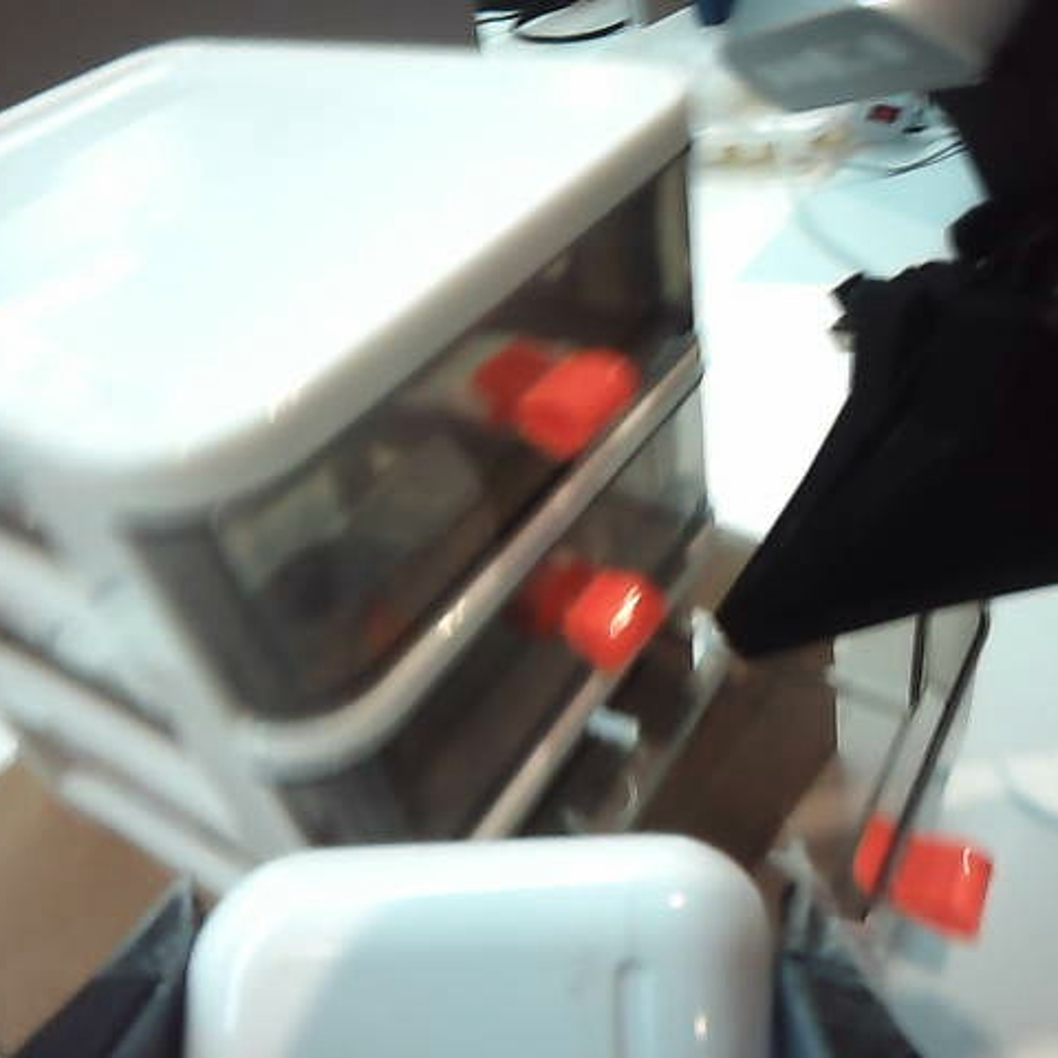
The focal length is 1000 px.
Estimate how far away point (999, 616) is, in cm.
39.9
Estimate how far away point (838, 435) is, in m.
0.20
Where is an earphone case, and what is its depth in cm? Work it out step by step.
Pixel: (486, 955)
Opposite edges: (195, 946), (774, 946)
Apparent size = 774 − 195 = 579 px
Actual size ≈ 5.0 cm
Distance from the camera = focal length × actual size ÷ apparent size = 1000 × 5.0 ÷ 579 = 8.6 cm
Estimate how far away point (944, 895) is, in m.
0.20
